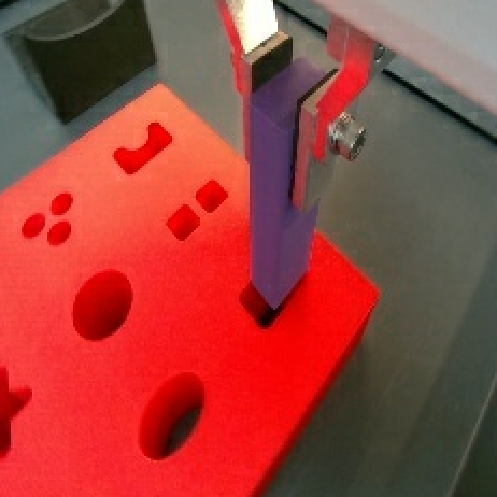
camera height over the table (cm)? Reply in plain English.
The camera is at 22.9 centimeters.
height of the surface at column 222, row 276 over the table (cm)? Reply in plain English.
Its height is 4.9 centimeters.
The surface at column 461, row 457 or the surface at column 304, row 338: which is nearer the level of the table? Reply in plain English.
The surface at column 461, row 457 is lower.
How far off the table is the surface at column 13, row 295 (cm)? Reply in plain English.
Its height is 5.0 centimeters.
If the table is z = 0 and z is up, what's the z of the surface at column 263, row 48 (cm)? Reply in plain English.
Its height is 15.8 centimeters.
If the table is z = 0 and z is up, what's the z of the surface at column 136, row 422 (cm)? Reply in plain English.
Its height is 5.0 centimeters.
